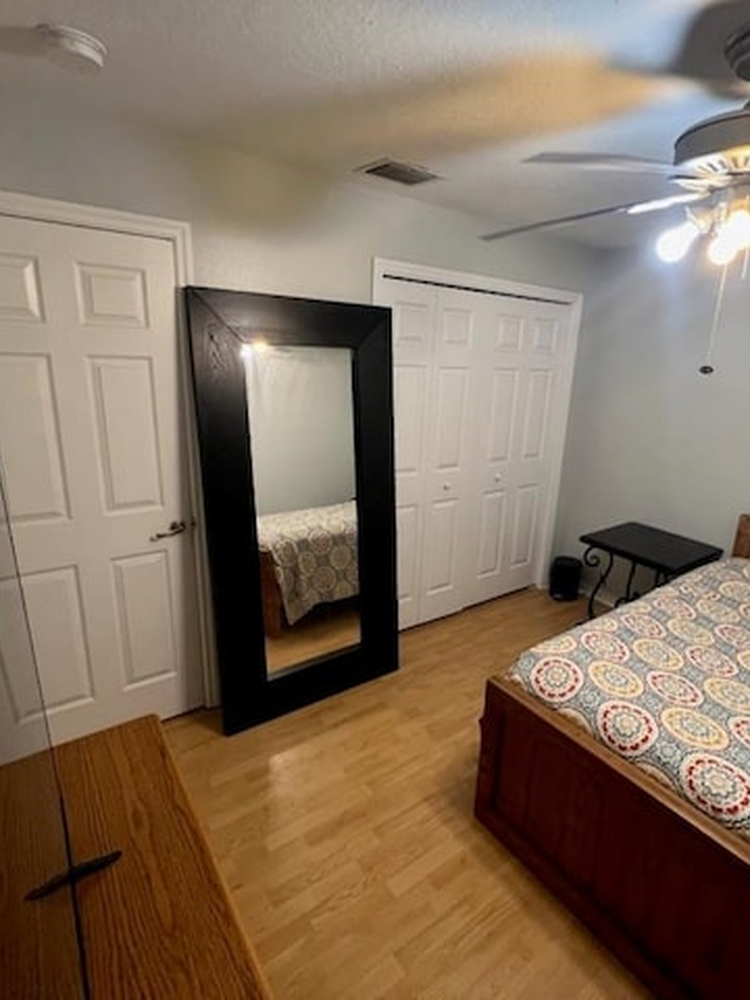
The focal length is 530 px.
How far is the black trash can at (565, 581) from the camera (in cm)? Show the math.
Edges: (565, 555), (565, 601)
True size: about 32.2 cm
Apparent size = 601 - 555 = 46 px
Distance = focal length * true size / apparent size = 530 * 32.2 / 46 = 371.0 cm
